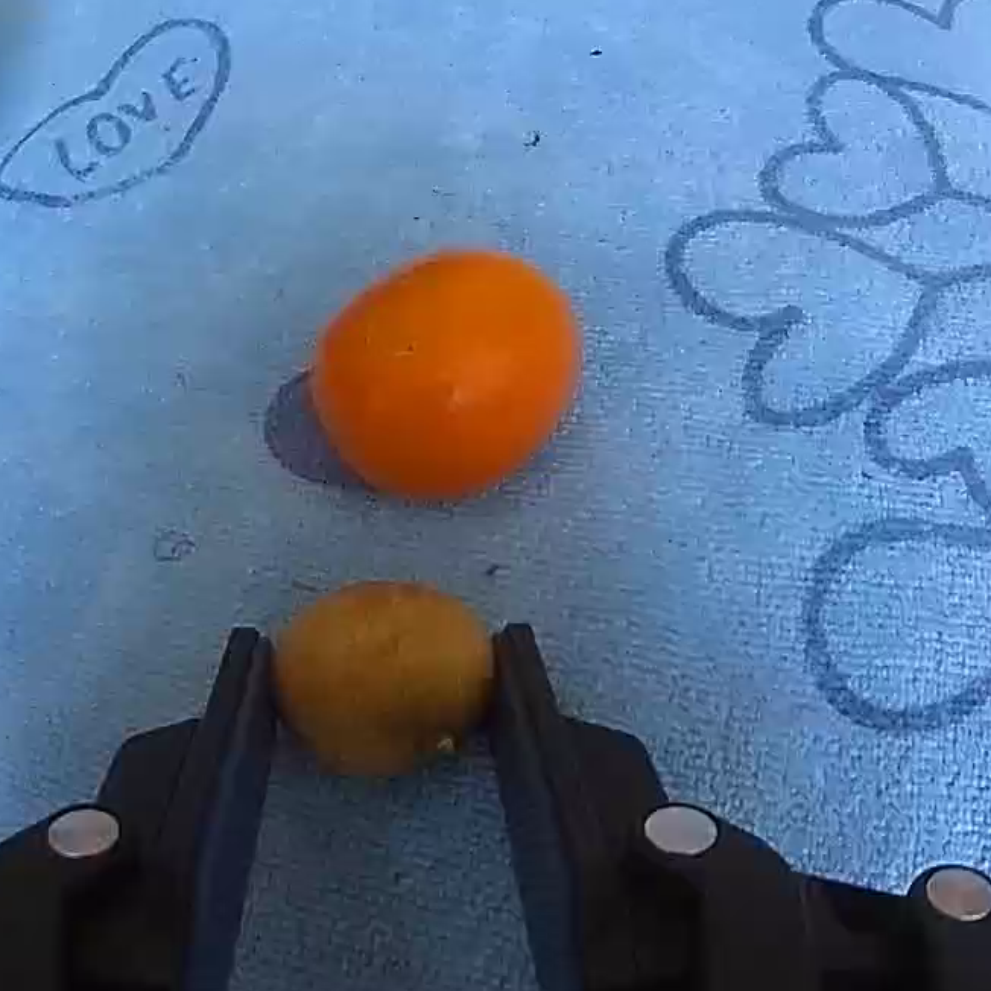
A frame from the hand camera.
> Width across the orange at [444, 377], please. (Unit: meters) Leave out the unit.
0.04
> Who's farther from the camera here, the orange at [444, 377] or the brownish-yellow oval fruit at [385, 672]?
orange
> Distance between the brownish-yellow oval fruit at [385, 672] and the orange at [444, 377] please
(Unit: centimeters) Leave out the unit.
4
